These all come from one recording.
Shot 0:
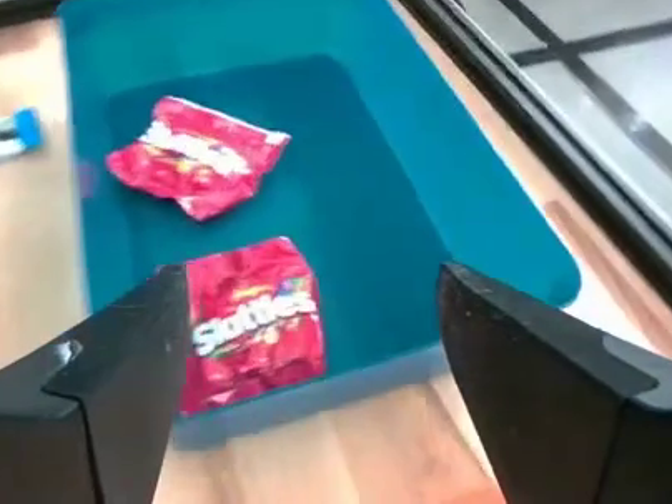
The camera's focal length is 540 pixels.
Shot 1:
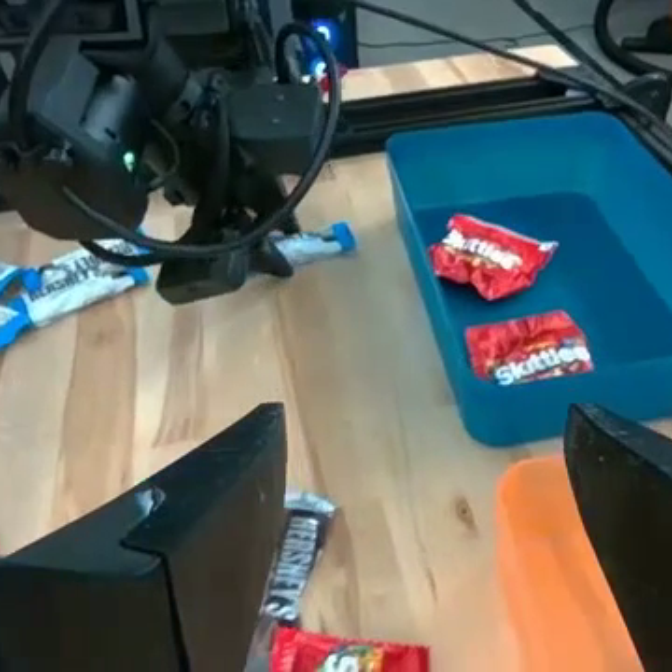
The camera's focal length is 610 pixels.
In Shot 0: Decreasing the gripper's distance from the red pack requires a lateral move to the left.
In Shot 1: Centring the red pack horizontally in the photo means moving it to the left.
